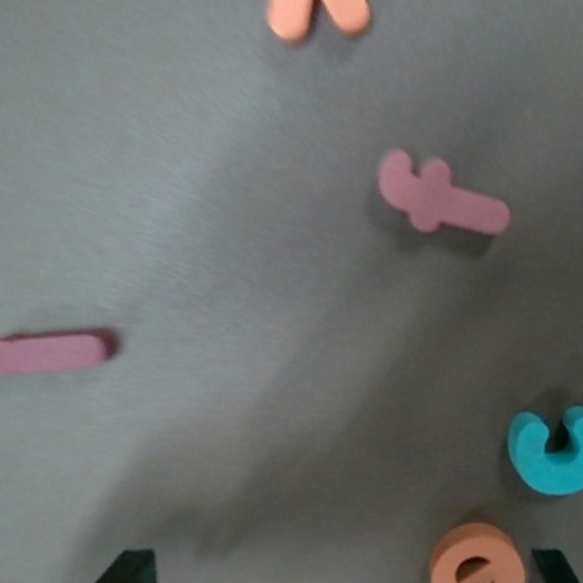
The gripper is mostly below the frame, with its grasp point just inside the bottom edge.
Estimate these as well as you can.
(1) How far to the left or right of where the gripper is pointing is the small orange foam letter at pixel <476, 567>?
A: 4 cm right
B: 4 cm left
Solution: A: 4 cm right
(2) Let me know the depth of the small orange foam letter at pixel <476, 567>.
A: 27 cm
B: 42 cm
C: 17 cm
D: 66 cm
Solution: C: 17 cm
